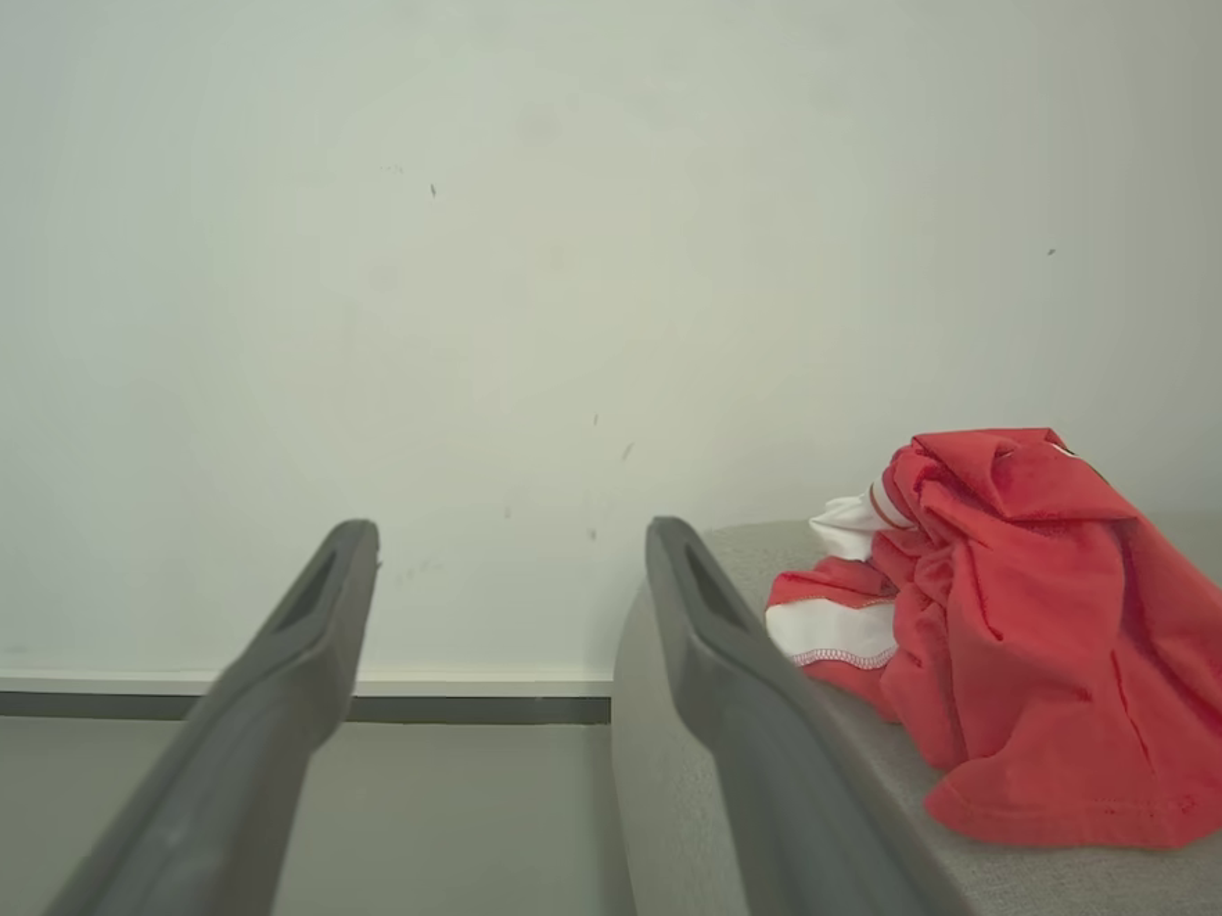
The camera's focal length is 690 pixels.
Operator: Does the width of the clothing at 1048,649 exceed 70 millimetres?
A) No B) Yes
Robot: B
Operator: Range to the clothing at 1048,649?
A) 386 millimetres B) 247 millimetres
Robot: B
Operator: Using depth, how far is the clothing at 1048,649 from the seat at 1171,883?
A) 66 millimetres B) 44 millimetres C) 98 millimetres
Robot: C
